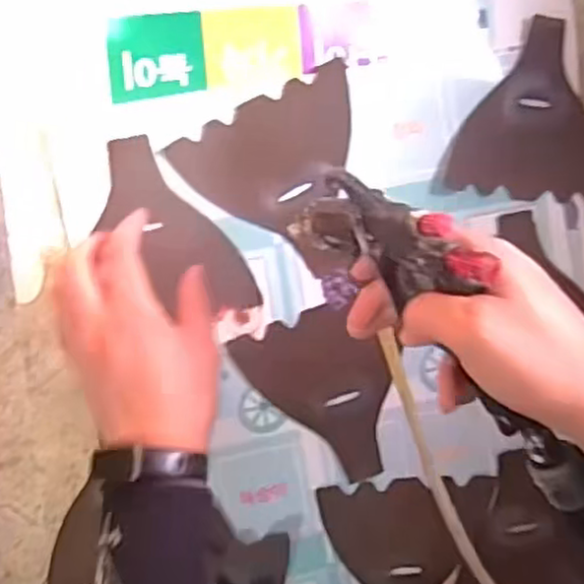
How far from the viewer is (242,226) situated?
0.505 m

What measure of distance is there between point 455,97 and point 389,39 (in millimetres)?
67

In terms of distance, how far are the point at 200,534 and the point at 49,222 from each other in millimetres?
259

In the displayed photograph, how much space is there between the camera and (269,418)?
540mm

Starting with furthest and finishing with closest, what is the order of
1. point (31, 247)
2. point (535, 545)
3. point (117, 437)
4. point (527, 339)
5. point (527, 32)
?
point (535, 545) > point (527, 32) > point (31, 247) > point (117, 437) > point (527, 339)

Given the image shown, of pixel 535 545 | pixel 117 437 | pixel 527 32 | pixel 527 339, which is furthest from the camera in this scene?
pixel 535 545

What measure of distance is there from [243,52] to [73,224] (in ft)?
0.567

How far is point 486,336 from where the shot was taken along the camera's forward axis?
1.071ft

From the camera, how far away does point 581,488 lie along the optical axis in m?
0.384

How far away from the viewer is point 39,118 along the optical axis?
461 millimetres

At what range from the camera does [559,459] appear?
38.6 cm

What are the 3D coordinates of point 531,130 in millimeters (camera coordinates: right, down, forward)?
(184, -127, 549)

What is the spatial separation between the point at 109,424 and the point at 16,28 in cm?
26.7

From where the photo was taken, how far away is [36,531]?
0.519 meters

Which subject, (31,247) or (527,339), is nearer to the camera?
(527,339)

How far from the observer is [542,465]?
39.3 centimetres

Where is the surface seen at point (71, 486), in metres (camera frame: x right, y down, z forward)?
(-0.165, 0.144, 0.522)

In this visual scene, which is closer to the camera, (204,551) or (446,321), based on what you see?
(446,321)

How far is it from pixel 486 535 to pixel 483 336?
0.316m

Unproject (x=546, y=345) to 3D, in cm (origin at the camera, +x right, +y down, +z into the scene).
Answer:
(11.1, 2.2, 32.4)

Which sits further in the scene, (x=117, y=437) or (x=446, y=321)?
(x=117, y=437)

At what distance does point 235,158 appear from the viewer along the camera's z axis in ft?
1.629

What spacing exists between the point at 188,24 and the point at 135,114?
0.243 ft
